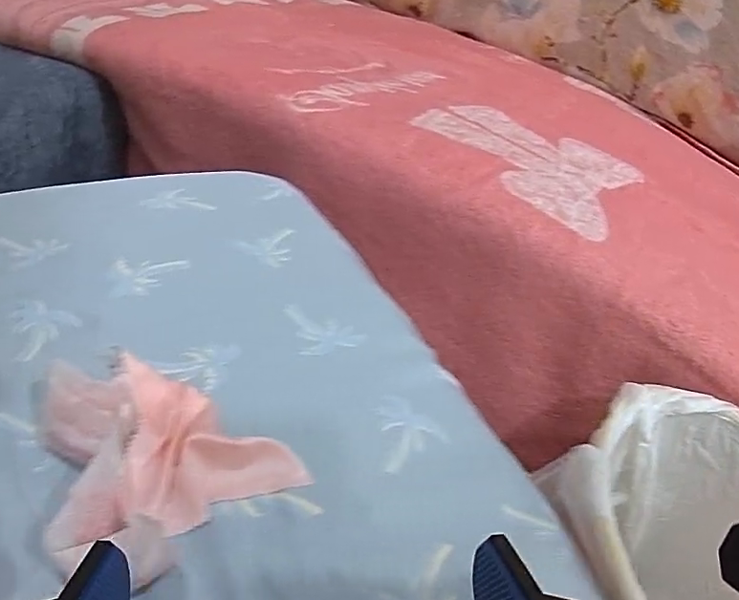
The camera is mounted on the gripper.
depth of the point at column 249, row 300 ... 360 mm
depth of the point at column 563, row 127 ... 705 mm
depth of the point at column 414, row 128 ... 537 mm
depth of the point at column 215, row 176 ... 479 mm
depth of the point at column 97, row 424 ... 236 mm
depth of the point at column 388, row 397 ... 326 mm
